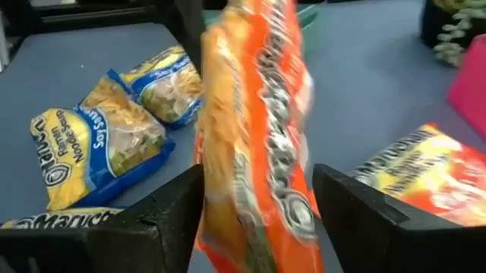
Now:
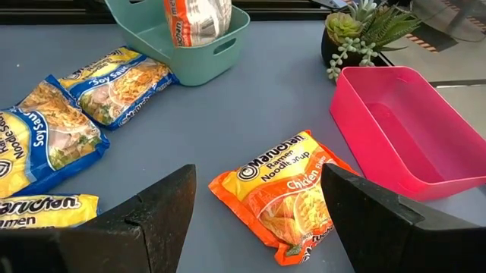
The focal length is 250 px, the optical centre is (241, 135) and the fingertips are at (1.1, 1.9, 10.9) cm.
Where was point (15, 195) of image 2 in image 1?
[74, 206]
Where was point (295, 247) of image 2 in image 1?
out of view
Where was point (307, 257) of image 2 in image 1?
out of view
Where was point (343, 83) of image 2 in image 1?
[476, 58]
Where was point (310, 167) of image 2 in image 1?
[456, 175]
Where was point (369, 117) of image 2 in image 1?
out of view
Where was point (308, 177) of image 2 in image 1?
[461, 189]
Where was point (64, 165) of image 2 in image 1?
[126, 171]
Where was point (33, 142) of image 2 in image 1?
[93, 144]
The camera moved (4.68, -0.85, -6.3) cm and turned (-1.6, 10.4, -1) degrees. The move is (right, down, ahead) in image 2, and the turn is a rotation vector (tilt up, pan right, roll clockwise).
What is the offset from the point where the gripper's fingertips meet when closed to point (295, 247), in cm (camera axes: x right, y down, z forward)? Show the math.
Same point in image 1: out of view, so can't triangulate
Depth by eye ≈ 22.1 cm
Right of the camera = (x - centre x) * depth / focal length = (295 - 241) * 22.1 / 250 = 4.8 cm
Down from the camera = (y - centre y) * depth / focal length = (247 - 135) * 22.1 / 250 = 9.9 cm
From the fingertips = (right, down, depth) - fingertips = (4.8, 9.9, 22.1) - (1.1, 1.9, 10.9) = (3.7, 8.0, 11.2) cm
Between the fingers? no
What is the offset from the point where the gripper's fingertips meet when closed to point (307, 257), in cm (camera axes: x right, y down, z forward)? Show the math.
Same point in image 1: out of view, so can't triangulate
Depth by eye ≈ 23.2 cm
Right of the camera = (x - centre x) * depth / focal length = (307 - 241) * 23.2 / 250 = 6.1 cm
Down from the camera = (y - centre y) * depth / focal length = (257 - 135) * 23.2 / 250 = 11.3 cm
From the fingertips = (right, down, depth) - fingertips = (6.1, 11.3, 23.2) - (1.1, 1.9, 10.9) = (5.0, 9.4, 12.3) cm
Between the fingers? no
